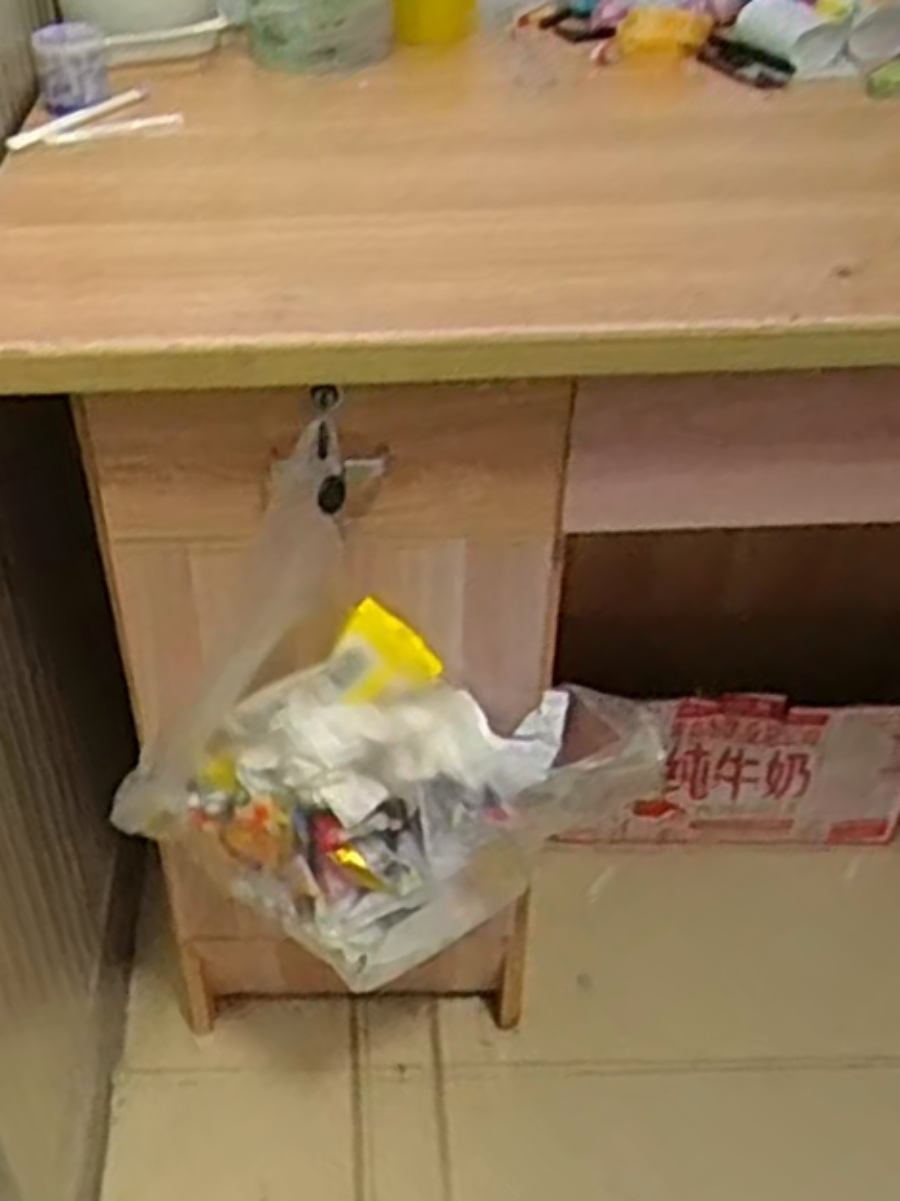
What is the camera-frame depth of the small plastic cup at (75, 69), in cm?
91.9
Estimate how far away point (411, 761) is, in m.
0.723
